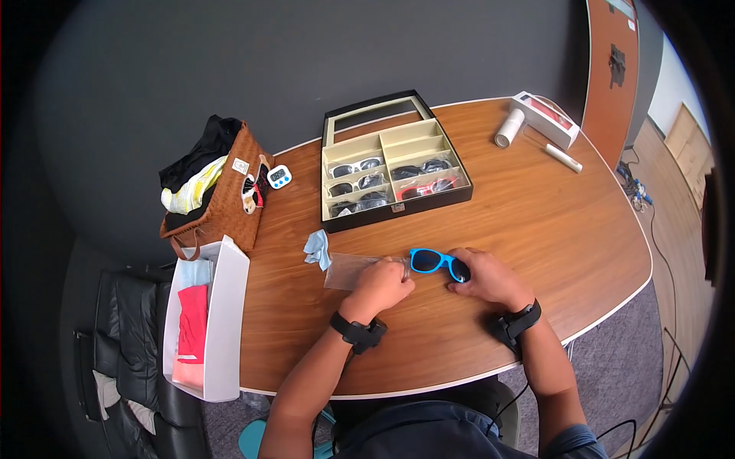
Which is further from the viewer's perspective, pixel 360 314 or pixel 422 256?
pixel 422 256

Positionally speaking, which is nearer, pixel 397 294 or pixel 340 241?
pixel 397 294

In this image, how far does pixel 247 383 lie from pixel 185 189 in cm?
49.4

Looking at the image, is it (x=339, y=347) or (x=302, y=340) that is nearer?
(x=339, y=347)

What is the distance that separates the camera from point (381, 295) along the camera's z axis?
0.35 metres

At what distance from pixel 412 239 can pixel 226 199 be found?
1.409 ft

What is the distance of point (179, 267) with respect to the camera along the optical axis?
1.643ft

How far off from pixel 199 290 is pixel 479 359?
1.948 feet

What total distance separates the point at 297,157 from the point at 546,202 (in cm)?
70.8

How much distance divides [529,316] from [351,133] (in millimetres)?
666

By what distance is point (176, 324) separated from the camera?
1.429 feet

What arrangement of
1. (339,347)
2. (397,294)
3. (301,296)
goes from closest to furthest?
1. (339,347)
2. (397,294)
3. (301,296)

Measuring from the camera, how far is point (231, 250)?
1.635 feet

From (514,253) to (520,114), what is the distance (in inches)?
16.16

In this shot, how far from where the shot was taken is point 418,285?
0.43 m

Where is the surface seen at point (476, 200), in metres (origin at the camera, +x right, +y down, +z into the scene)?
(0.253, -0.059, 0.470)

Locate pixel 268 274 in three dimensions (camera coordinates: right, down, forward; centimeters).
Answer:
(-22.5, 11.4, 53.7)

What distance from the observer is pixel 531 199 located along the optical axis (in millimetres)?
429

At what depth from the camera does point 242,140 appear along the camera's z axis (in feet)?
1.89

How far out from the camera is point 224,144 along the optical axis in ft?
1.88

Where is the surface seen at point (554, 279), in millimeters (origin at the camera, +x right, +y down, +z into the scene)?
(377, 102, 337)

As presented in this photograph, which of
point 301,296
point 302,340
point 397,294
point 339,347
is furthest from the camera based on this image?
point 301,296

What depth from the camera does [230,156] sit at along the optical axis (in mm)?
530
